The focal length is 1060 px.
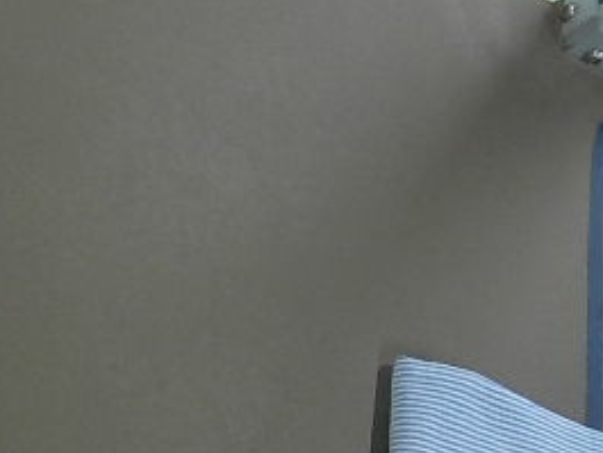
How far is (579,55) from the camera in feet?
1.832

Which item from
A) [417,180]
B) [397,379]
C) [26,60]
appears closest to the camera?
[26,60]

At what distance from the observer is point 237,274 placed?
0.391 meters

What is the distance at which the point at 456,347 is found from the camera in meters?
0.439

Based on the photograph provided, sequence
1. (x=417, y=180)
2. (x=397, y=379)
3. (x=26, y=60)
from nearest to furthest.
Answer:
(x=26, y=60) → (x=397, y=379) → (x=417, y=180)

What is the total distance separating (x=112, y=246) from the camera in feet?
1.195

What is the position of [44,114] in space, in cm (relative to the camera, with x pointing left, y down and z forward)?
(9.0, -4.0, 37.0)

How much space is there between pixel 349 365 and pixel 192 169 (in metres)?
0.095

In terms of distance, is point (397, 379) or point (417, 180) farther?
point (417, 180)

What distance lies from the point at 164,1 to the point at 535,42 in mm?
208

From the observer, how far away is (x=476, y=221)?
475 mm

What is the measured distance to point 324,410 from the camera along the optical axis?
38.9 cm

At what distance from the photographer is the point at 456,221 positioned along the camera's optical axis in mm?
467

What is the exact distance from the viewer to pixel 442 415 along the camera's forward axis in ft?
1.357

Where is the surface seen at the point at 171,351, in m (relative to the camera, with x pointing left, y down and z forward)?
(0.044, 0.043, 0.361)

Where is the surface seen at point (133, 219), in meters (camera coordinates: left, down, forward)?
(0.059, -0.003, 0.374)

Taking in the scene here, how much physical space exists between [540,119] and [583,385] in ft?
0.429

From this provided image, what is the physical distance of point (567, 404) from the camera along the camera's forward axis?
46.4cm

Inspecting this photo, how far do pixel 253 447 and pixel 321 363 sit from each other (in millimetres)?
47

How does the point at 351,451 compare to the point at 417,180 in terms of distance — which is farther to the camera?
the point at 417,180

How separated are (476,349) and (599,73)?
0.624 ft

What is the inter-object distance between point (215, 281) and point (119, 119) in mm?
69
